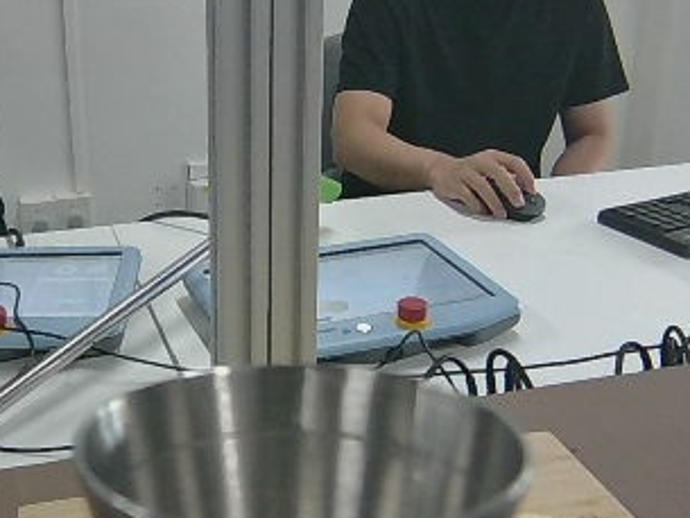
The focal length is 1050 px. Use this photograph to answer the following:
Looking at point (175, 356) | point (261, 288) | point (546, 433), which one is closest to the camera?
point (261, 288)

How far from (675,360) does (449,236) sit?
0.470 meters

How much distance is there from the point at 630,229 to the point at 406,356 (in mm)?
463

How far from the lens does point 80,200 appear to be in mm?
2550

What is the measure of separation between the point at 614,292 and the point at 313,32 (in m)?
0.688

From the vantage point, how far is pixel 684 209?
138.3cm

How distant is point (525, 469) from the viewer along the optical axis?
237 mm

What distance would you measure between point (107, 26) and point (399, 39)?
37.42 inches

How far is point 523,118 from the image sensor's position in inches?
72.94

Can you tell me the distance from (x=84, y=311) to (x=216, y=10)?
1.762 ft

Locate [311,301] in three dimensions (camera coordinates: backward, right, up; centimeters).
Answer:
(-64.0, -2.1, -2.6)

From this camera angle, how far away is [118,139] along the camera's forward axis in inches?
100.39

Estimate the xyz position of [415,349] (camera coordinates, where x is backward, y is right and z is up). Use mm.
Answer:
(-1008, 64, -85)

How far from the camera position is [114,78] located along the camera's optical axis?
248.6 cm

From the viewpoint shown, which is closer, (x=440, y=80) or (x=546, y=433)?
(x=546, y=433)

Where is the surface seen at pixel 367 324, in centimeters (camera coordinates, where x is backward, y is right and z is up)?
(-101.9, 2.1, -6.3)

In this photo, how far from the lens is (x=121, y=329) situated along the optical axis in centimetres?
100.5

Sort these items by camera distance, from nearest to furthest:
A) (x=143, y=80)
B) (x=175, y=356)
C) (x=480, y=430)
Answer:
(x=480, y=430) < (x=175, y=356) < (x=143, y=80)

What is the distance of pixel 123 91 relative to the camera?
250.8 centimetres

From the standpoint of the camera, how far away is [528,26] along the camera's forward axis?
71.59 inches

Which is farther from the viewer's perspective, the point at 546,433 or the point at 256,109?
the point at 546,433

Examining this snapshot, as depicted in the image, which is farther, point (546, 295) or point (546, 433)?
point (546, 295)

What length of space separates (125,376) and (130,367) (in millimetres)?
16
